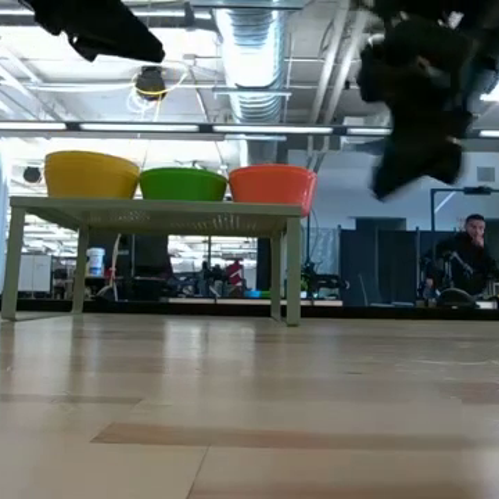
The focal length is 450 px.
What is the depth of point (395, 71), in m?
0.392
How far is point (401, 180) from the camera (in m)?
0.388
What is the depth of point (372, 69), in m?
0.399
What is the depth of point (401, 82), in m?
0.404
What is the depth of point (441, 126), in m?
0.350
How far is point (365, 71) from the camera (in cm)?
40.1
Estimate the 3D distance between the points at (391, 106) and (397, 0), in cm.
11.2
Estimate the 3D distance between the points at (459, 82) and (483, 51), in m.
0.082
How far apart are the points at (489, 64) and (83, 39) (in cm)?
34.0
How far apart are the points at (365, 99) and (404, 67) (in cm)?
5.8
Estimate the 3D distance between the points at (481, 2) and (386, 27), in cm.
8.2
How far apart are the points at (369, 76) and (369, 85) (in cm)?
1.2
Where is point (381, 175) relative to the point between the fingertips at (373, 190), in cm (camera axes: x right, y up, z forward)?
0.4, 1.1, -1.3
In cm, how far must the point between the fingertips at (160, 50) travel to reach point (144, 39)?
1.9
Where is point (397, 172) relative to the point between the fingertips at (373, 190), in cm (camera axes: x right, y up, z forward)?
1.6, 1.3, -1.5
